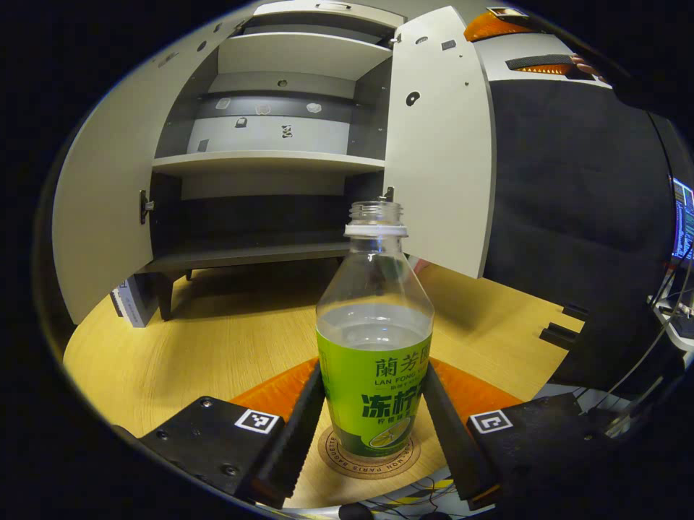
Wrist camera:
Prompt: Give me the difference in range between the spot at (307, 124) and the spot at (367, 208), the first being farther.
Response: Around 18.9 in

Prompt: Give me the difference in range between the spot at (552, 281) and the spot at (479, 191), the first being farther.
Response: Around 26.8 in

Prompt: Give me the difference in range between the spot at (566, 289) and the spot at (237, 408), the first being farther.
Response: Around 33.7 in

Prompt: Determine the distance from the spot at (566, 289) to the spot at (554, 187).
Response: Around 28.3 in

